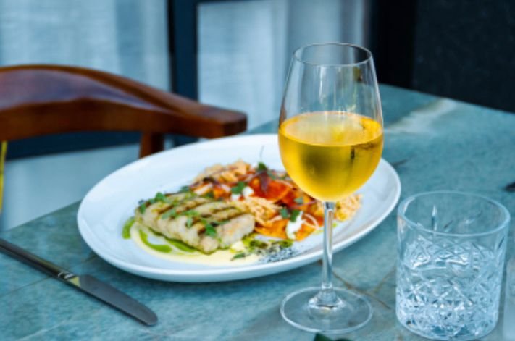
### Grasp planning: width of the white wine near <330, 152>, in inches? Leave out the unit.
3.2

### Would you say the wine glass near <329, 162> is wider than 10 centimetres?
No

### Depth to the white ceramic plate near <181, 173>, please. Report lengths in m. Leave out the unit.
1.305

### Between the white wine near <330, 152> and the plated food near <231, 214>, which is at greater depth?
plated food

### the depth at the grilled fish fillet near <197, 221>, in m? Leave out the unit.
1.128

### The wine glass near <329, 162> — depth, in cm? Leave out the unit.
98.4

